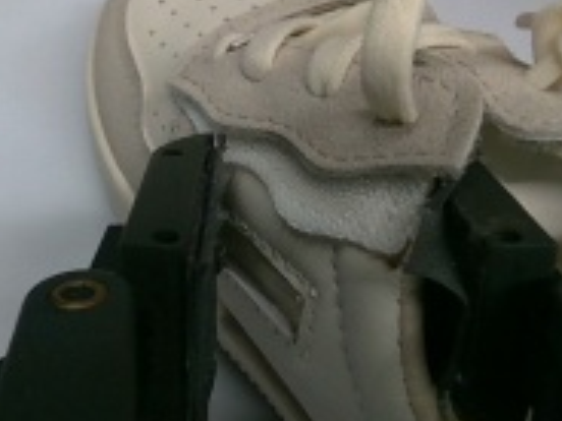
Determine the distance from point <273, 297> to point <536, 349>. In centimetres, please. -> 3.6
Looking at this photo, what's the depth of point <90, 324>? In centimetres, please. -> 6.4
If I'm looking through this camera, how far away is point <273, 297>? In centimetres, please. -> 9.6
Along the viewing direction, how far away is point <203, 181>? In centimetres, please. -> 8.6
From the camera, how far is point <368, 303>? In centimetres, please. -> 8.5
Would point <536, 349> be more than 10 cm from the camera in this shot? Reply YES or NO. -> NO.
